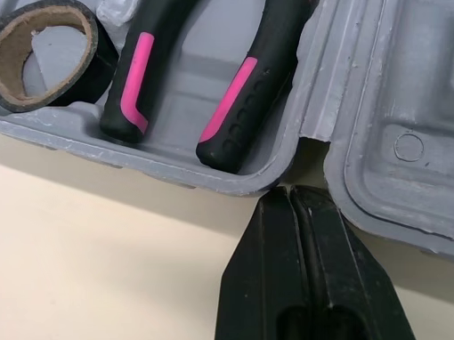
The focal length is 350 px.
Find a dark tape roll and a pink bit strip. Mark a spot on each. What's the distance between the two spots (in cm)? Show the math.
Dark tape roll: pixel (10, 48), depth ≈ 11.9 cm
Pink bit strip: pixel (247, 68), depth ≈ 9.5 cm
Offset in the image plane ≈ 8.3 cm
Depth offset = 11.9 - 9.5 = 2.4 cm
Distance = √(offset in the image plane² + depth offset²) = √(8.3² + 2.4²) = 8.6 cm
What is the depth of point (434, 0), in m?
0.10
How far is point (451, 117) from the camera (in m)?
0.09
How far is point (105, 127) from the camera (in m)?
0.10
